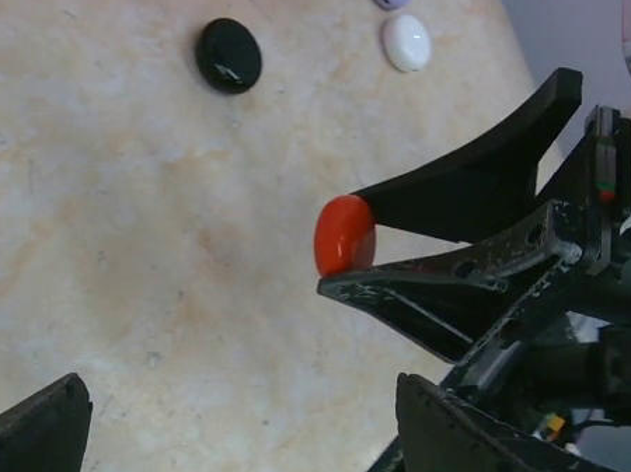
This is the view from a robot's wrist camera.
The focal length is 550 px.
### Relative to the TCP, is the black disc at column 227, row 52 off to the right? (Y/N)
N

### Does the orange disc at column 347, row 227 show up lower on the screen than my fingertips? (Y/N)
N.

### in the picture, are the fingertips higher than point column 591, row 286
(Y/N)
N.

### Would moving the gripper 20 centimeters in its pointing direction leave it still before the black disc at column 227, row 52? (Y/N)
Y

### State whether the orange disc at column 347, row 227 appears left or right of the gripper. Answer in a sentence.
Pretty sure it's right.

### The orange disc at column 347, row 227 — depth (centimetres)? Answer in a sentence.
The orange disc at column 347, row 227 sits about 27.4 centimeters away.

